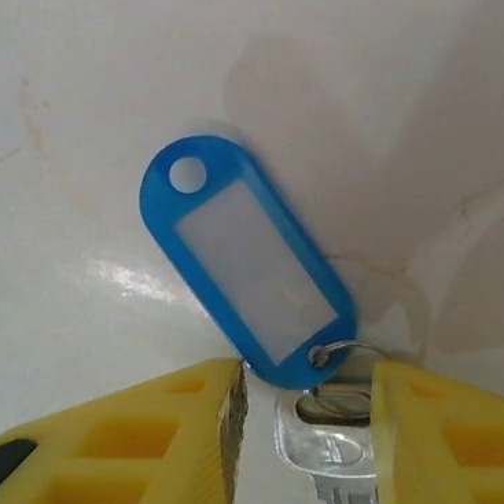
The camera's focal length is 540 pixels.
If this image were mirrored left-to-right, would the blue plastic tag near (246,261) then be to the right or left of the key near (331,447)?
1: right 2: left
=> 1
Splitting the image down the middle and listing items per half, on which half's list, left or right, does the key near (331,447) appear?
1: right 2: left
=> 1
